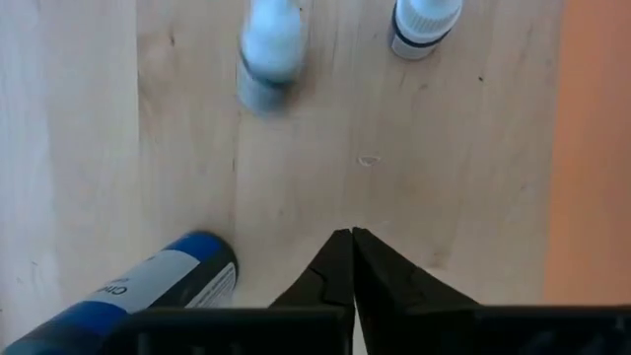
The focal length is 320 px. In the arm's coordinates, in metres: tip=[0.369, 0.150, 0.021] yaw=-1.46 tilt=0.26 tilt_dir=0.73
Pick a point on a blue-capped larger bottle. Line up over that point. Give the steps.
Blue-capped larger bottle: pixel (184, 277)
Going straight down, the gripper lands at: (351, 219)
Offset right in the picture ≈ -0.055 m
Offset up in the picture ≈ -0.015 m
Picture right, in the arm's axes = (cos(yaw), sin(yaw)) = (cos(-1.46), sin(-1.46)) = (0.111, -0.994)
Picture up, in the arm's axes = (-sin(yaw), cos(yaw)) = (0.994, 0.111)
Move = offset right · picture right + offset up · picture up = -0.055 · (0.111, -0.994) + (-0.015) · (0.994, 0.111) = (-0.021, 0.053) m
Goal = tip + move = (0.369, 0.150) + (-0.021, 0.053) = (0.348, 0.203) m
Distance to move = √((-0.021)² + 0.053²) = 0.057 m
Already lined up (within 0.02 m)? 0.057 ≥ 0.02, so no
